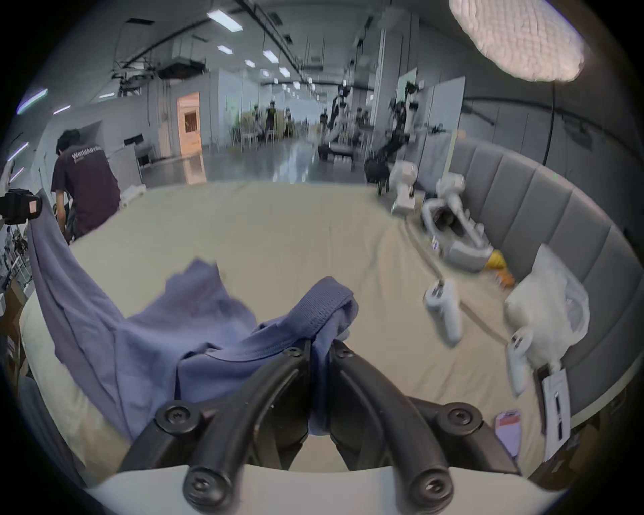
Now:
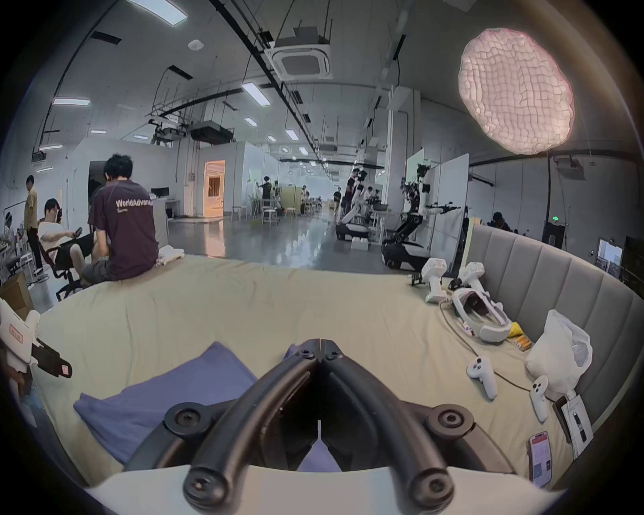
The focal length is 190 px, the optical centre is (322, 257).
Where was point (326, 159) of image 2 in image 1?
[312, 80]
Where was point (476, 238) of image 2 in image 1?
[459, 151]
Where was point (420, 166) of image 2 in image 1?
[408, 84]
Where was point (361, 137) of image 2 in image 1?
[349, 57]
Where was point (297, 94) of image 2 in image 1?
[275, 16]
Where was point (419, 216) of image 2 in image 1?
[405, 135]
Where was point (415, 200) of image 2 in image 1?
[401, 118]
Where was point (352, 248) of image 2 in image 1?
[334, 168]
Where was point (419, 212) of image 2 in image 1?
[404, 131]
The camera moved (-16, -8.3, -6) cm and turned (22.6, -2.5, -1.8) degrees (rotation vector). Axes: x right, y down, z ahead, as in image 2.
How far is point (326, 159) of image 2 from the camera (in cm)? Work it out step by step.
Same point in image 1: (312, 80)
Lens distortion: too large to triangulate
Estimated depth ≈ 677.4 cm
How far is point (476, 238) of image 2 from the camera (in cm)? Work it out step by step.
Same point in image 1: (459, 151)
Lens distortion: too large to triangulate
Estimated depth ≈ 82.1 cm
